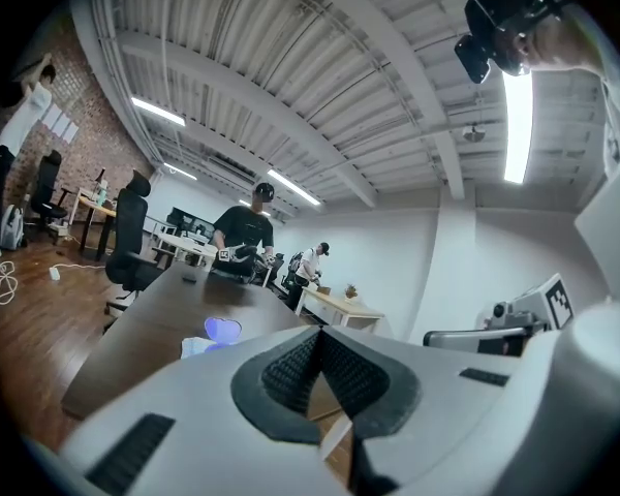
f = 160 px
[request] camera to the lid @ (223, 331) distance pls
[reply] around 398 millimeters
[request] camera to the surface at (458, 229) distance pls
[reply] around 1606 millimeters
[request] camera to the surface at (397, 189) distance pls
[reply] around 2700 millimeters
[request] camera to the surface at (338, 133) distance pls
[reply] around 1992 millimeters
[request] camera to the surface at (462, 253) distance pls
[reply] around 1502 millimeters
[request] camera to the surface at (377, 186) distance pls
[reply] around 2860 millimeters
